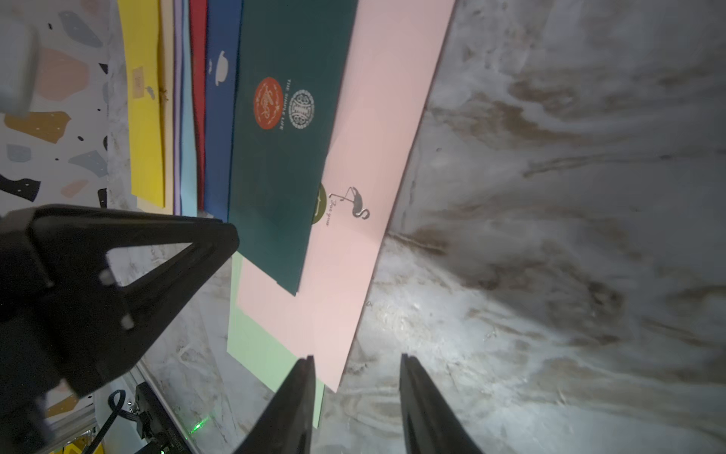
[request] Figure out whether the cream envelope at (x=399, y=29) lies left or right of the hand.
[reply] right
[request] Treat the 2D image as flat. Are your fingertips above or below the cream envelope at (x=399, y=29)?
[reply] below
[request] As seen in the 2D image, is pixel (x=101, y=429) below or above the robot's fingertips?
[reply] below
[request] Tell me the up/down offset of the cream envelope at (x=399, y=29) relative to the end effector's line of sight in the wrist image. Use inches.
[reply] up 4.4 inches
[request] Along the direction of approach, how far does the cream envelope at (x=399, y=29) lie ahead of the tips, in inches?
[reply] ~3.5 inches
